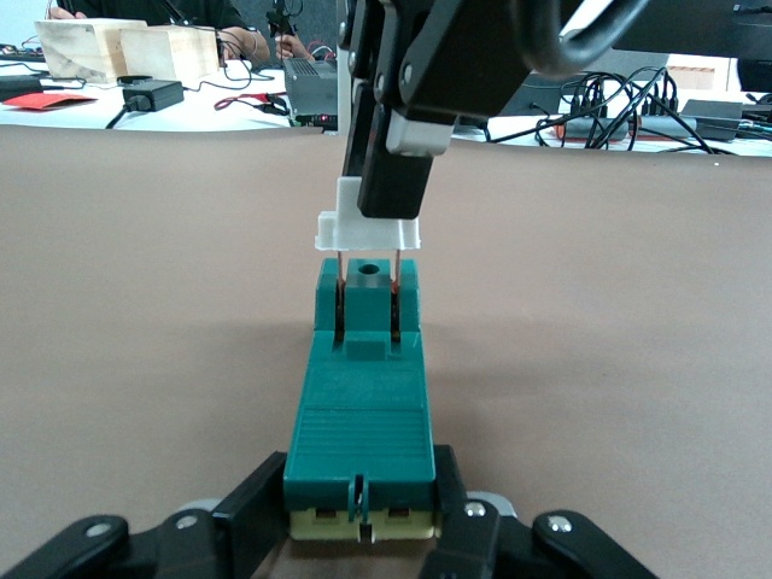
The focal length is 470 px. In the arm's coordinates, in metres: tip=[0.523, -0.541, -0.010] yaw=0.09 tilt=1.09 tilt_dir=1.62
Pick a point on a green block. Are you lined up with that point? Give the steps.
Green block: pixel (363, 411)
Spot straight below the gripper: (360, 471)
Gap right in the image ≈ 0.001 m
Gap up in the image ≈ -0.003 m
Image right, in the arm's axes = (cos(yaw), sin(yaw)) = (cos(0.09), sin(0.09)) = (0.996, 0.090)
Image up, in the arm's axes = (-sin(yaw), cos(yaw)) = (-0.090, 0.996)
Move = gap right × image right + gap up × image up = 0.001 × (0.996, 0.090) + (-0.003) × (-0.090, 0.996) = (0.001, -0.003) m
Goal = tip + move = (0.523, -0.541) + (0.001, -0.003) = (0.524, -0.544) m
Distance to move = √(0.001² + (-0.003)²) = 0.003 m
Lined up (within 0.02 m)? 0.003 < 0.02, so yes
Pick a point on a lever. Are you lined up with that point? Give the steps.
Lever: pixel (368, 230)
Spot straight below the gripper: (360, 471)
Gap right in the image ≈ 0.000 m
Gap up in the image ≈ 0.047 m
Image right, in the arm's axes = (cos(yaw), sin(yaw)) = (cos(0.09), sin(0.09)) = (0.996, 0.090)
Image up, in the arm's axes = (-sin(yaw), cos(yaw)) = (-0.090, 0.996)
Move = gap right × image right + gap up × image up = 0.000 × (0.996, 0.090) + 0.047 × (-0.090, 0.996) = (-0.004, 0.047) m
Goal = tip + move = (0.523, -0.541) + (-0.004, 0.047) = (0.519, -0.494) m
Distance to move = √((-0.004)² + 0.047²) = 0.047 m
Lined up (within 0.02 m)? 0.047 ≥ 0.02, so no
